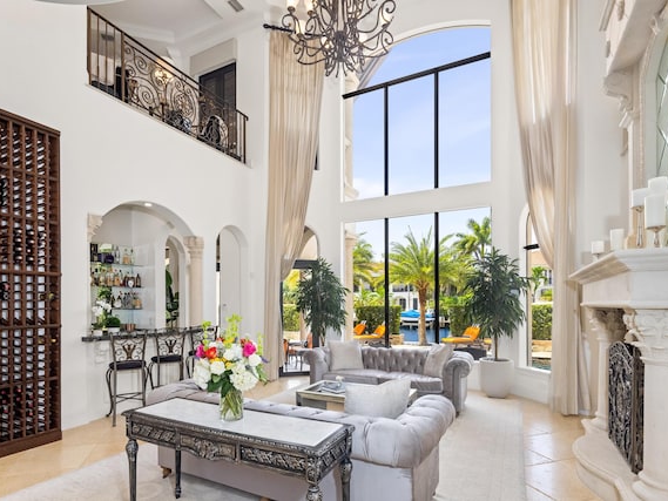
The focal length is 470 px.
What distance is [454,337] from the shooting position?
8.05 m

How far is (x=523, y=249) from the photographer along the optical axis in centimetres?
725

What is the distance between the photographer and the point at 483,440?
191 inches

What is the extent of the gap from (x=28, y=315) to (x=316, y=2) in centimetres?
421

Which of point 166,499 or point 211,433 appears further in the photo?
point 166,499

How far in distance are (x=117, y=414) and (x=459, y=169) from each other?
247 inches

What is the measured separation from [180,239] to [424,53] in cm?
561

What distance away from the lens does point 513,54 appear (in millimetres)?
6998

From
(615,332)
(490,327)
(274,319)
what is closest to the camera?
(615,332)

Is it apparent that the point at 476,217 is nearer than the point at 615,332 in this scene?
No

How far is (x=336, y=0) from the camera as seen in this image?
14.5ft

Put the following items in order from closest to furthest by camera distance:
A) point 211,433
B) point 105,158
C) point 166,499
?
point 211,433 → point 166,499 → point 105,158

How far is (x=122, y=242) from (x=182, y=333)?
225cm

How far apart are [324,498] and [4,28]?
17.2 ft

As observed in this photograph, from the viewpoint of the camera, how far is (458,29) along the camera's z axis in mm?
8279

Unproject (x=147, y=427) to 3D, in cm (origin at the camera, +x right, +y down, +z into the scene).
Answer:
(-127, 120, 317)

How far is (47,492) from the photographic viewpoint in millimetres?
3514

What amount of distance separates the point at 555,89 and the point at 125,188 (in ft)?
18.8

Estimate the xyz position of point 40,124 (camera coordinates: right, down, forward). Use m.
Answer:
(-3.01, -1.29, 4.77)

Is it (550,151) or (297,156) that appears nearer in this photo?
(550,151)

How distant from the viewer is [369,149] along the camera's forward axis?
9.14 m

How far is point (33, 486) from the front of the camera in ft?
11.9

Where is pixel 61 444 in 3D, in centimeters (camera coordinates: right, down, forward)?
(-271, 192, 462)
